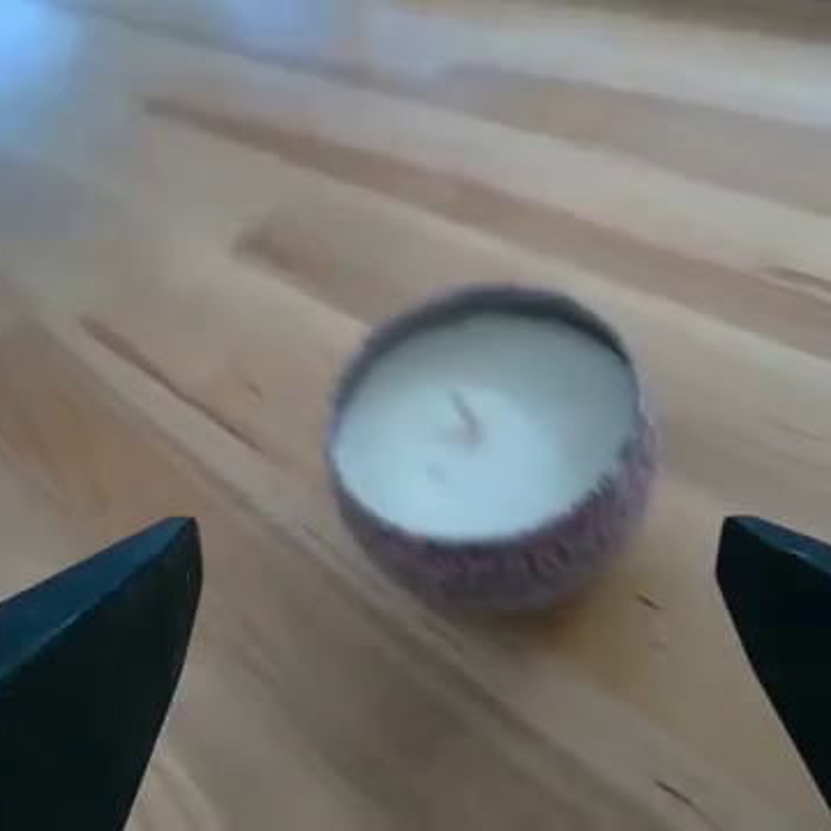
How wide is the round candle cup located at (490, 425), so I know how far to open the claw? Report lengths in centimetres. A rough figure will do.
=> 6cm
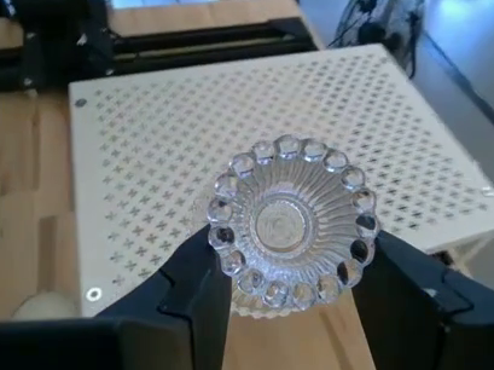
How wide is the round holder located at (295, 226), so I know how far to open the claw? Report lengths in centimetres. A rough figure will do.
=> 4cm
